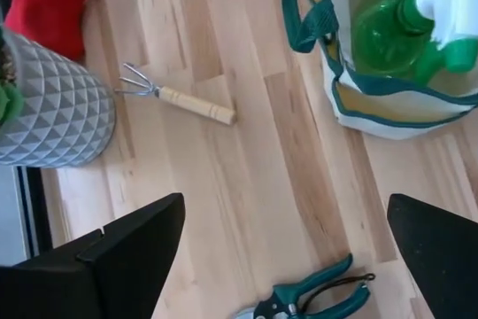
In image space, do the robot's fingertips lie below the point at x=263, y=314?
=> no
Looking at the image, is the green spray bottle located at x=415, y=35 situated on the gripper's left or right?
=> right
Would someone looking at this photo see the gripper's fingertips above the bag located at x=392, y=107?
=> no
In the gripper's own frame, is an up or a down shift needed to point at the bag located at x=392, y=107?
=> up
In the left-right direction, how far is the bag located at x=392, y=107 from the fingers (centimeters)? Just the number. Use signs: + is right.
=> +8.3
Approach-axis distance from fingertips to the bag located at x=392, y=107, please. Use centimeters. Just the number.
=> 10.9
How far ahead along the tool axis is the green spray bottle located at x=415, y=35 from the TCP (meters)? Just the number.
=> 0.157
